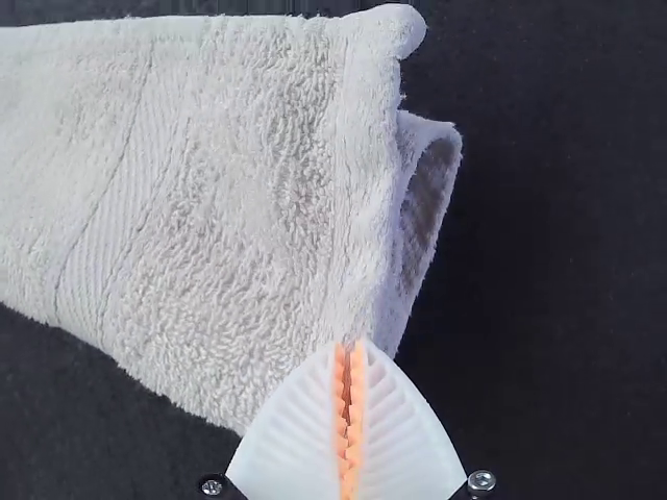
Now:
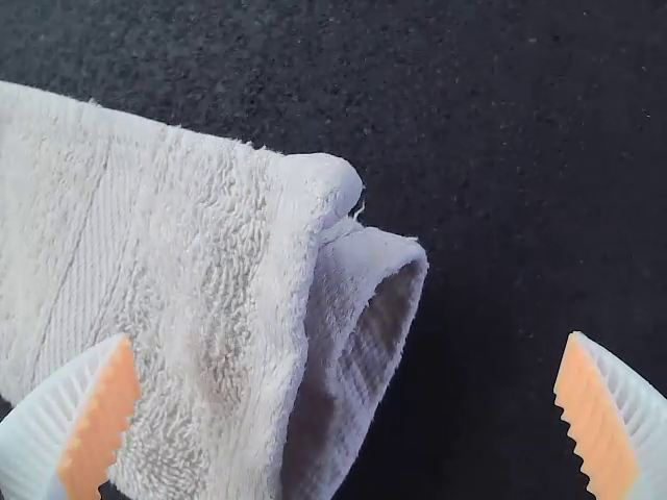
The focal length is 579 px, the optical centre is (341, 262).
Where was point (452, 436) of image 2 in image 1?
[493, 330]
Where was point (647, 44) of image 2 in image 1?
out of view
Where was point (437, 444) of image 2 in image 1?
[477, 338]
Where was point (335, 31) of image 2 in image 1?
out of view
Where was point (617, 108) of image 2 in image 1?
[629, 15]
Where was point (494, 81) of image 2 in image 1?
out of view
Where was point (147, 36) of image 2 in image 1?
out of view
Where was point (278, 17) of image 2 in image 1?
out of view
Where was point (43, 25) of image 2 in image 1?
out of view
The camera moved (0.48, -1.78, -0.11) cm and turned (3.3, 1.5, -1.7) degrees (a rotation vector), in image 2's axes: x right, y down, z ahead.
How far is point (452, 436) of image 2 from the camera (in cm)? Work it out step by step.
In image 1: (493, 330)
Lens distortion: too large to triangulate
Depth by eye ~ 13.2 cm
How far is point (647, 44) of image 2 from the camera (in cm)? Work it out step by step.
In image 1: out of view, so can't triangulate
Depth by eye ~ 13.3 cm
